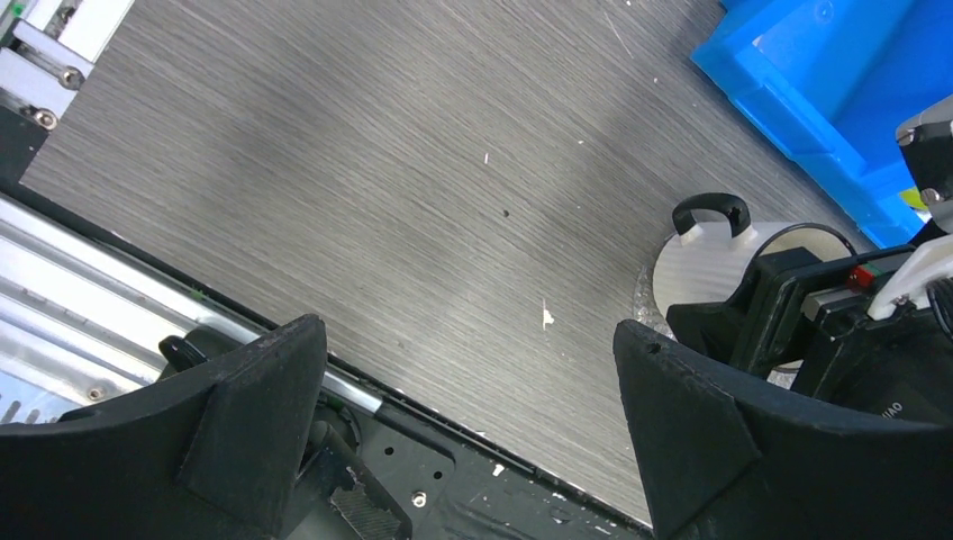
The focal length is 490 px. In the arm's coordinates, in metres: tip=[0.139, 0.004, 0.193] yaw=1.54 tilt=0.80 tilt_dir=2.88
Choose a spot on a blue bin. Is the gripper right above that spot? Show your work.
Blue bin: pixel (828, 68)
Where the gripper would land: (410, 273)
Gap right in the image ~ 0.326 m
Gap up in the image ~ 0.154 m
Image right, in the arm's axes = (cos(yaw), sin(yaw)) = (cos(1.54), sin(1.54)) = (0.031, 1.000)
Image up, in the arm's axes = (-sin(yaw), cos(yaw)) = (-1.000, 0.031)
Move = gap right * image right + gap up * image up = 0.326 * (0.031, 1.000) + 0.154 * (-1.000, 0.031) = (-0.144, 0.331) m
Target = tip + move = (0.139, 0.004) + (-0.144, 0.331) = (-0.005, 0.335) m
Distance to move = sqrt((-0.144)**2 + 0.331**2) = 0.361 m
Lined up (within 0.02 m)? 0.361 >= 0.02, so no
